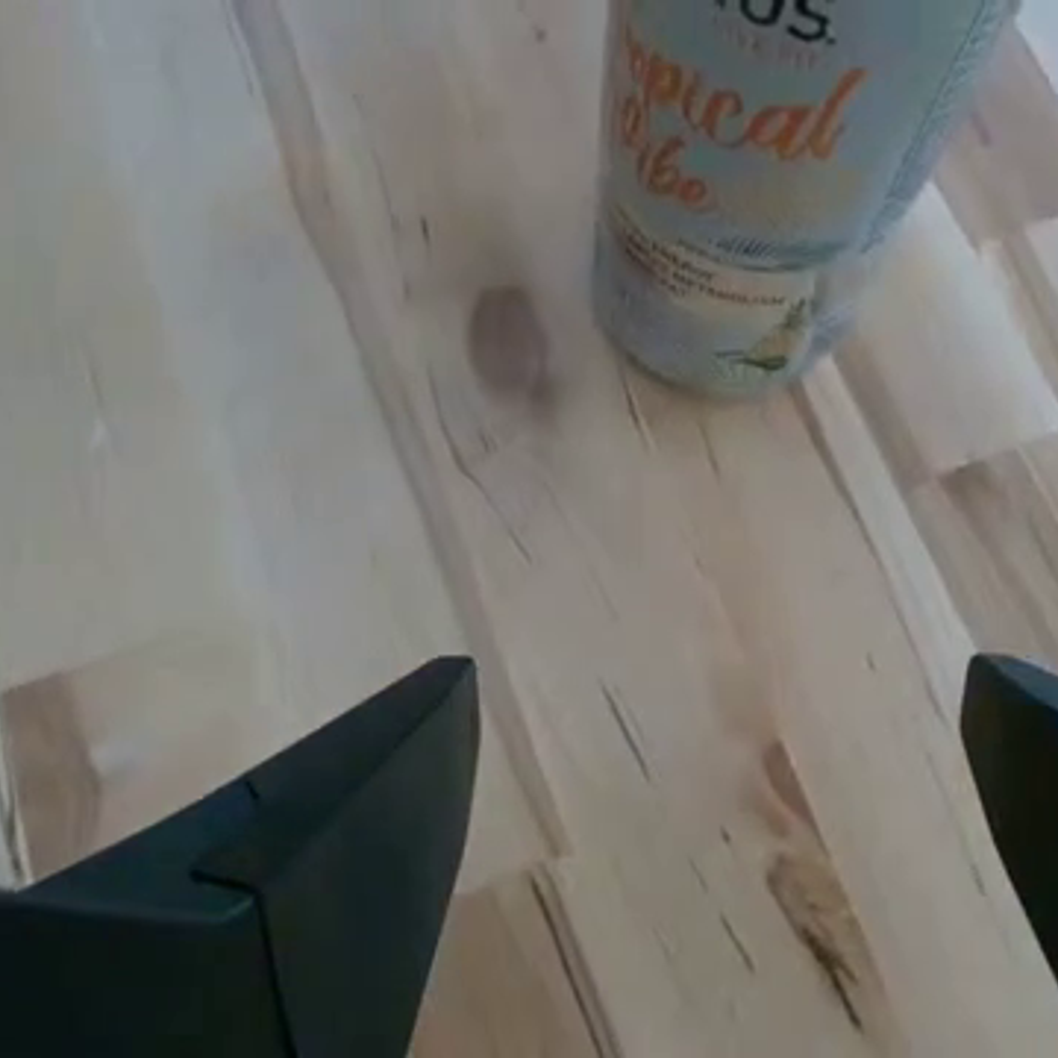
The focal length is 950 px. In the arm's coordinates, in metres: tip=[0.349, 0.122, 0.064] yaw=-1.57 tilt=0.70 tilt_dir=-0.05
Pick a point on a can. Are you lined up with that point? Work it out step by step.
Can: at (780, 98)
Where the gripper would land if lowered straight down: (681, 761)
Error right in the picture ≈ 0.008 m
Error up in the picture ≈ 0.078 m
Picture right, in the arm's axes = (cos(yaw), sin(yaw)) = (cos(-1.57), sin(-1.57)) = (0.001, -1.000)
Picture up, in the arm's axes = (-sin(yaw), cos(yaw)) = (1.000, 0.001)
Move = error right * picture right + error up * picture up = 0.008 * (0.001, -1.000) + 0.078 * (1.000, 0.001) = (0.078, -0.008) m
New position = tip + move = (0.349, 0.122) + (0.078, -0.008) = (0.427, 0.114) m
Distance to move = sqrt(0.078^2 + (-0.008)^2) = 0.078 m
Lined up (within 0.02 m)? 0.078 >= 0.02, so no
